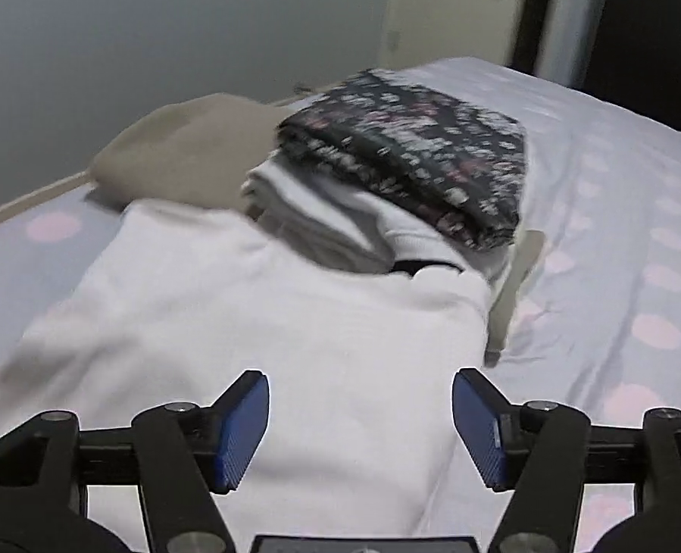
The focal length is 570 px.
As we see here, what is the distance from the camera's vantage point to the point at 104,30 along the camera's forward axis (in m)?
1.40

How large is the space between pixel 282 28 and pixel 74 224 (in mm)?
1654

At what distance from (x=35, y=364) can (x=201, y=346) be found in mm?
88

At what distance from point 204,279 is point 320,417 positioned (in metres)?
0.11

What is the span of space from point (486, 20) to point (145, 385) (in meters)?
2.32

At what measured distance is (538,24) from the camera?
7.361 feet

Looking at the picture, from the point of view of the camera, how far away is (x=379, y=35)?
259.1cm

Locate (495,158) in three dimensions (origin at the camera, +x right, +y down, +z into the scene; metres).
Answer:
(0.161, -0.122, 0.562)

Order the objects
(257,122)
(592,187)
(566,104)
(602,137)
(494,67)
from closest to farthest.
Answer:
(257,122) → (592,187) → (602,137) → (566,104) → (494,67)

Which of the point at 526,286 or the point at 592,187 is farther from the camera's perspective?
the point at 592,187

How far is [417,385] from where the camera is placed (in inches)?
11.89

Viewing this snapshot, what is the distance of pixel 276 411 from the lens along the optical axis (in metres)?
0.27

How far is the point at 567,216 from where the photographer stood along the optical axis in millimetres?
811

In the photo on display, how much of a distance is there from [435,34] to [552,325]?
219.7 cm

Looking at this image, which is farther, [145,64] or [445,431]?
[145,64]

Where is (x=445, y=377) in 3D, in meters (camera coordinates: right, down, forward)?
(0.059, 0.057, 0.312)

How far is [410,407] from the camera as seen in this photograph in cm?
28.7

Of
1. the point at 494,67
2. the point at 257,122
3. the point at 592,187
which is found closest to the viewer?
the point at 257,122

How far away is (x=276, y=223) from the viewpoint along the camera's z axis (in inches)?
21.55

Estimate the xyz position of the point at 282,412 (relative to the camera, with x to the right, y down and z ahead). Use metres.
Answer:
(-0.029, 0.067, 0.273)

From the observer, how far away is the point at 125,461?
93mm

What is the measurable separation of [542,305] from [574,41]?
2101 millimetres

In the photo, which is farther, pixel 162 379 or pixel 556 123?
pixel 556 123
